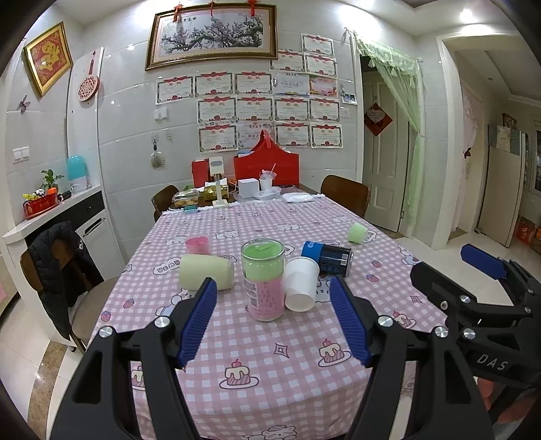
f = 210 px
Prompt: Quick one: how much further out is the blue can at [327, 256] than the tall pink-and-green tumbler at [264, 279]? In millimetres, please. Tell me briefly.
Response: Looks like 132 mm.

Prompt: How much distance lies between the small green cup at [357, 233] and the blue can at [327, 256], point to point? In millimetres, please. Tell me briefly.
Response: 186 mm

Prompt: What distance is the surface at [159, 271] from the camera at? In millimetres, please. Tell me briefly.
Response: Around 475 mm.

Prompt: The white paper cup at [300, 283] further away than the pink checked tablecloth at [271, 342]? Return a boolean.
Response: true

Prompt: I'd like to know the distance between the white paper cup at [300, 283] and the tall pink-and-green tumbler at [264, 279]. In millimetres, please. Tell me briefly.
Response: It comes to 81 mm.

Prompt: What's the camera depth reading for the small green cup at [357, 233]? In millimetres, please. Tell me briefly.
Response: Roughly 565 mm from the viewpoint.

